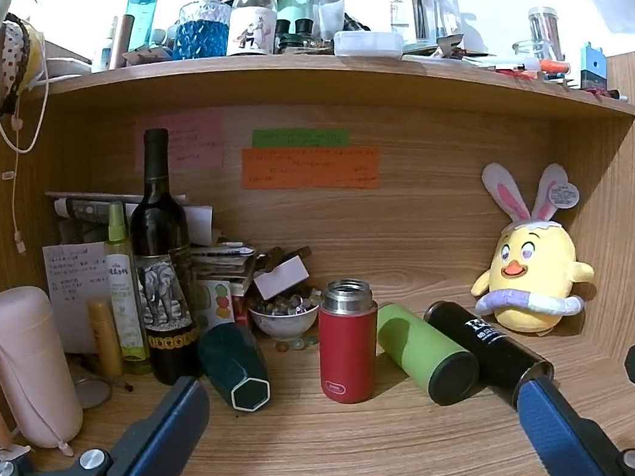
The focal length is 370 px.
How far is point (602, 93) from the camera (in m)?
0.37
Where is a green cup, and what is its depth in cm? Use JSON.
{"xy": [425, 353], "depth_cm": 39.6}
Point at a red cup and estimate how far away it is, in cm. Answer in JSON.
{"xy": [344, 349], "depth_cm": 37.1}
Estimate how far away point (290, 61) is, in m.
0.30
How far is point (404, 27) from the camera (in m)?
0.47
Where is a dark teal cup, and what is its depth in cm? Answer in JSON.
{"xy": [232, 364], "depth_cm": 36.0}
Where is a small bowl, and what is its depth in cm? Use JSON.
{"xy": [282, 323], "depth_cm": 49.6}
